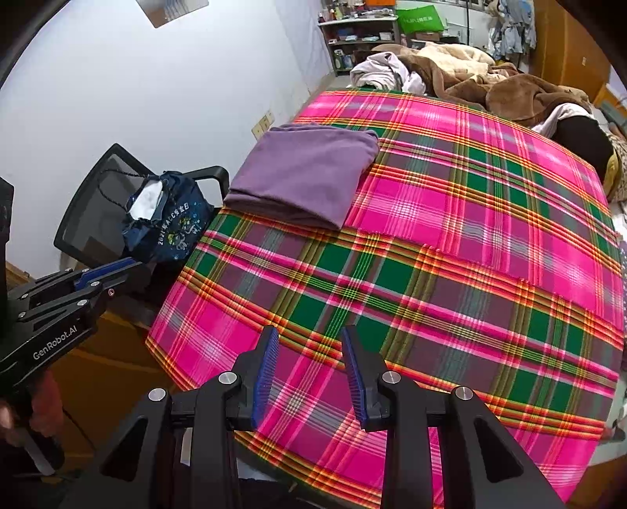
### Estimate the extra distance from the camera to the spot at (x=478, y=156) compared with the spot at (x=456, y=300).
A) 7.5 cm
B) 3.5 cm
A

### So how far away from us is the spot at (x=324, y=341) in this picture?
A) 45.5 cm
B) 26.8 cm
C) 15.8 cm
B

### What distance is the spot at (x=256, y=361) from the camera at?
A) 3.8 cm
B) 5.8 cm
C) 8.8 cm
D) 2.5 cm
C

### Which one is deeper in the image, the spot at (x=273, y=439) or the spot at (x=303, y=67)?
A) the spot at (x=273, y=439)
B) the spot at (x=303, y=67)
B

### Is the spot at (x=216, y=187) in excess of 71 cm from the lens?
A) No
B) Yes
B

